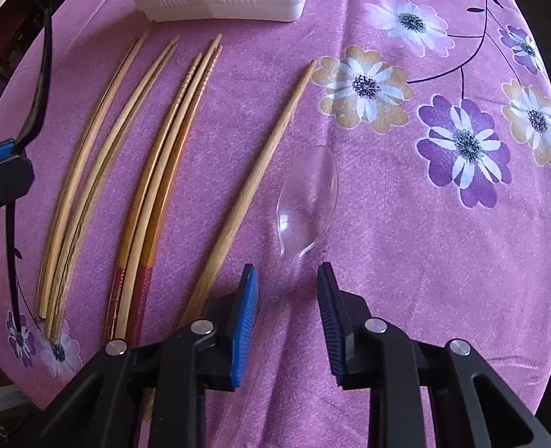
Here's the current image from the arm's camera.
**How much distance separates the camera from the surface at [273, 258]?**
13.9 cm

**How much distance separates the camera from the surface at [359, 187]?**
14.0 cm

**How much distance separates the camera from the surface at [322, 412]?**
12.3 cm

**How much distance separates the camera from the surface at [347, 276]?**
13.3 cm

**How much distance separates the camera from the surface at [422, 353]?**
7.4 cm

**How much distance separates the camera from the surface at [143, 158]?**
15.6 cm

